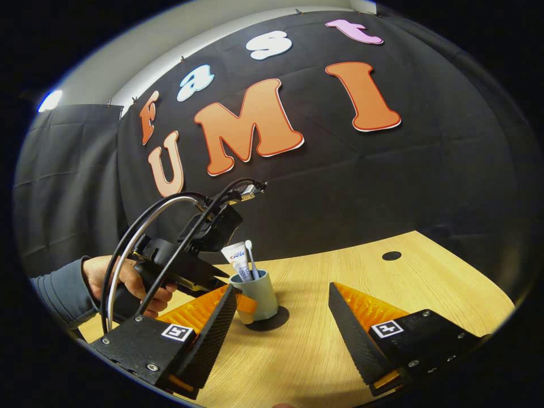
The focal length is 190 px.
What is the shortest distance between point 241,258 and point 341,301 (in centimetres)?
20.1

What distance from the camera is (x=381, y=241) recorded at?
456mm

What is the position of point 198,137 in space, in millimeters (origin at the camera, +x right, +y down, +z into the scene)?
(-265, -272, 579)

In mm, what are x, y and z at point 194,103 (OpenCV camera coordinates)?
(-306, -447, 567)

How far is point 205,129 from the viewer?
558mm

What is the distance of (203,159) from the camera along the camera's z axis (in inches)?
23.26

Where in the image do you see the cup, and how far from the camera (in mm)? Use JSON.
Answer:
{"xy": [258, 293], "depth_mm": 261}

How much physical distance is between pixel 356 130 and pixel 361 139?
3.1 centimetres

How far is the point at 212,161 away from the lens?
57.5 cm

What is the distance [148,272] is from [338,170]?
1.580 ft

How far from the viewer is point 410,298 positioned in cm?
18.7

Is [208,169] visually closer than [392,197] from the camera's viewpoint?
No

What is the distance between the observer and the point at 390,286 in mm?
245

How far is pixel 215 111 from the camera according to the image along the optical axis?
53.1 centimetres

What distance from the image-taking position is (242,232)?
2.003 feet

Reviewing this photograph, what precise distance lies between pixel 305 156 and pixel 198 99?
503 millimetres

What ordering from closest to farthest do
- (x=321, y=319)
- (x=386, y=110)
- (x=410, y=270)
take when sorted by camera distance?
1. (x=321, y=319)
2. (x=410, y=270)
3. (x=386, y=110)

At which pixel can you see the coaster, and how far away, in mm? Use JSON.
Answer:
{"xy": [271, 322], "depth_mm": 250}

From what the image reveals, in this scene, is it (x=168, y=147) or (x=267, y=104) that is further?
(x=168, y=147)
